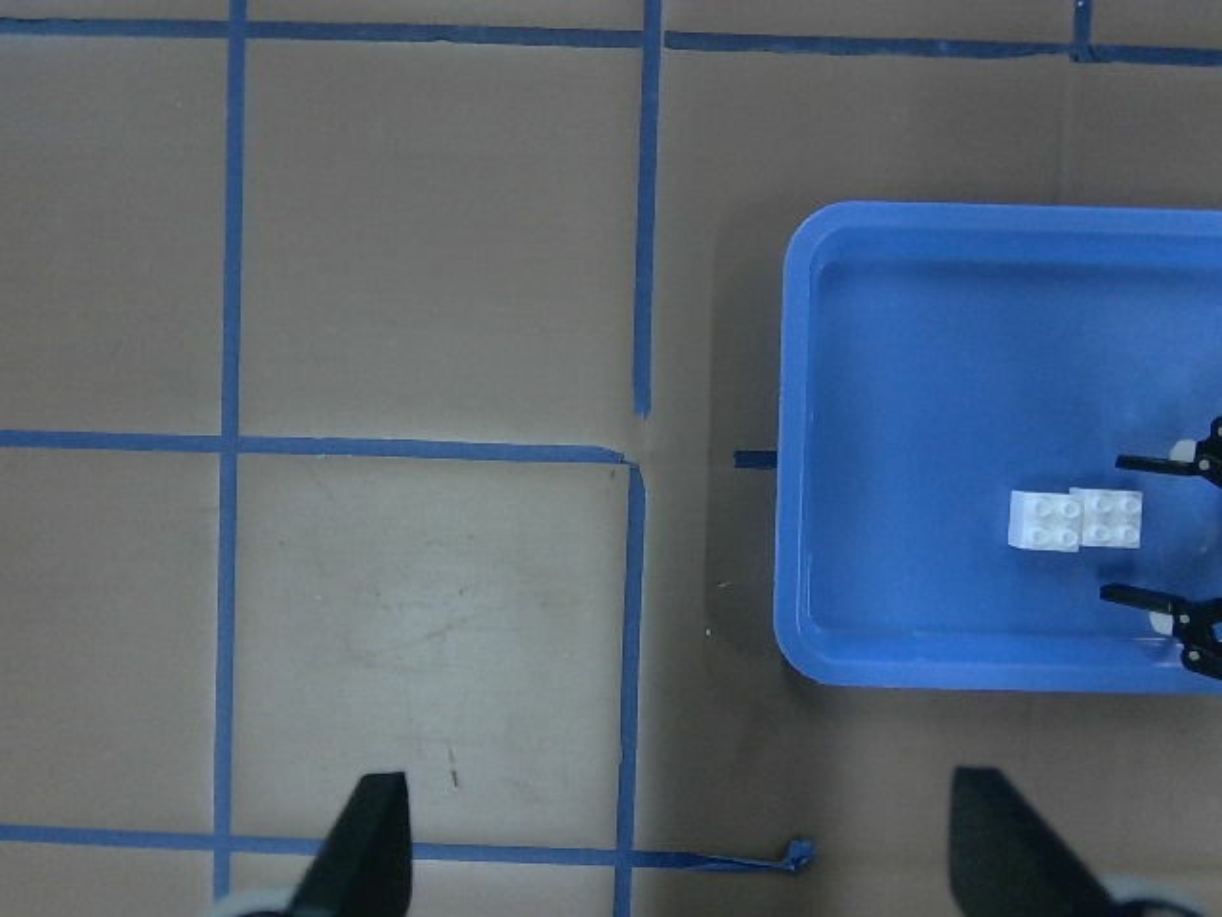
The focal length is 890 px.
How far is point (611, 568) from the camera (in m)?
0.521
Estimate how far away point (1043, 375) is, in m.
0.507
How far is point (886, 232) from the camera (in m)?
0.476
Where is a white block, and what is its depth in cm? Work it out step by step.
Pixel: (1045, 520)
Endpoints: (1043, 548), (1047, 493)
Apparent span = √((1047 - 1043)² + (548 - 493)²) = 55 px
Actual span ≈ 3.1 cm
Distance = focal length × actual span / apparent span = 890 × 3.1 / 55 = 50.2 cm
